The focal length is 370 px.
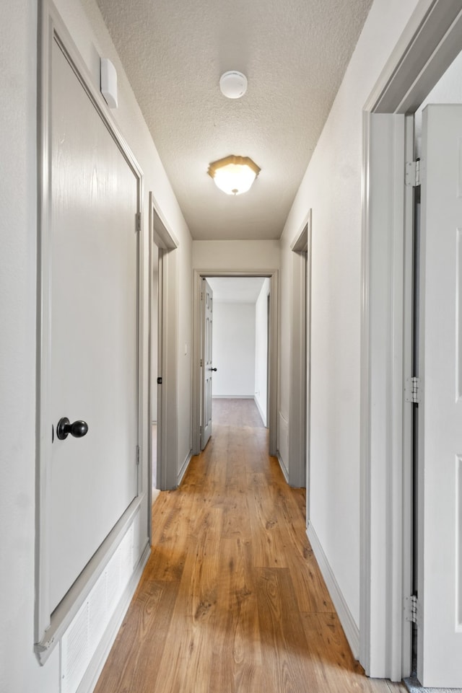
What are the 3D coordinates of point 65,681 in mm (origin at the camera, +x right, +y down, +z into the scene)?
(-480, 972, 1063)

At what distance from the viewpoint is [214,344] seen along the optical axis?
8969mm

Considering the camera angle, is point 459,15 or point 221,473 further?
point 221,473

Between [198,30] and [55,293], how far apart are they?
1.20 m

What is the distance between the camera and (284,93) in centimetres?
178

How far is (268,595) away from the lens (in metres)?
1.73

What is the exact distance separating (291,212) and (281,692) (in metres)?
3.09

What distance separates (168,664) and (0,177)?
162 centimetres

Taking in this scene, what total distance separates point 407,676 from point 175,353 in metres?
2.38

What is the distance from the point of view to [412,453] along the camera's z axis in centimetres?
129

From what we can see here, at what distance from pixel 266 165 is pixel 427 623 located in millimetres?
2546

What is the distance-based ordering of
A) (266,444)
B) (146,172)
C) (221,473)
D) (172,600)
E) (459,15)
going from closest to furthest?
(459,15) < (172,600) < (146,172) < (221,473) < (266,444)

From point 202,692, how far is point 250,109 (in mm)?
2479

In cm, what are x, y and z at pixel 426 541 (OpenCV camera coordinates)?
(66, 65, 123)

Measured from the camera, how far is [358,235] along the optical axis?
1.44 metres

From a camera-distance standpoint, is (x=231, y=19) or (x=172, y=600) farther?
(x=172, y=600)

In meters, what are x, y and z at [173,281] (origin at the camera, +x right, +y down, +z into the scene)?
(-0.49, -0.55, 3.11)

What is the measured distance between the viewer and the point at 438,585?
122 cm

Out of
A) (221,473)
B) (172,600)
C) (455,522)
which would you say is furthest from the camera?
(221,473)

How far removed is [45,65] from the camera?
92cm

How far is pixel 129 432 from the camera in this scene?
68.1 inches

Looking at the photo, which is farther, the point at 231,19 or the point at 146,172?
the point at 146,172

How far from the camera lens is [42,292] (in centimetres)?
93
